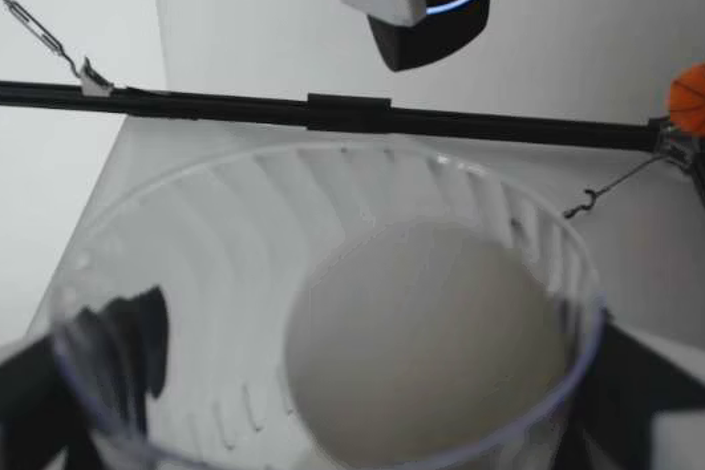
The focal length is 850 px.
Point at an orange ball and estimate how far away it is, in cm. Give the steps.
Location: (703, 89)
Opposite edges: (701, 64), (701, 136)
Size in pixels = 136 - 64 = 72 px
True size: about 6.4 cm
Depth = focal length * true size / size in pixels = 850 * 6.4 / 72 = 75.6 cm
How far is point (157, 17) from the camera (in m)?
0.845
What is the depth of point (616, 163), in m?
0.843
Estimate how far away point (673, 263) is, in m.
0.714
